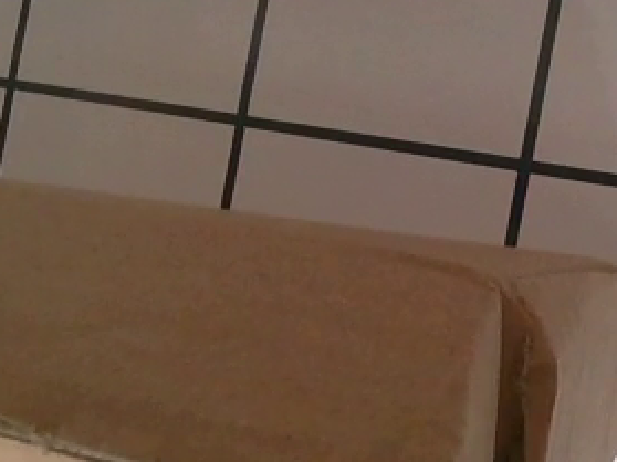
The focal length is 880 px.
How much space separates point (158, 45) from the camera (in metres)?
0.320

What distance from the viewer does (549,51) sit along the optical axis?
10.19 inches

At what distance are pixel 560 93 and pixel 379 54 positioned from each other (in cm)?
6.1

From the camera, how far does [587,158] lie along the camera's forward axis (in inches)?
9.94

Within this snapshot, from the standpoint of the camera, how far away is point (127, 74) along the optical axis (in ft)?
1.066

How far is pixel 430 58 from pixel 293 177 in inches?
2.37

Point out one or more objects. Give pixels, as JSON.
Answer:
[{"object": "box", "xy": [478, 418]}]

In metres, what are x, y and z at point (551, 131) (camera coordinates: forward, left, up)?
(0.257, -0.074, 0.030)

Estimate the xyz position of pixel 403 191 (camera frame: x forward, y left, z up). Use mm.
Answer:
(277, -31, 13)

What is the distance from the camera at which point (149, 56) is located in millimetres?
321

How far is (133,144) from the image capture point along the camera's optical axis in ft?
1.057

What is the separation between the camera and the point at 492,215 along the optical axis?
0.868 ft

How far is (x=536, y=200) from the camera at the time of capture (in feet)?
0.849
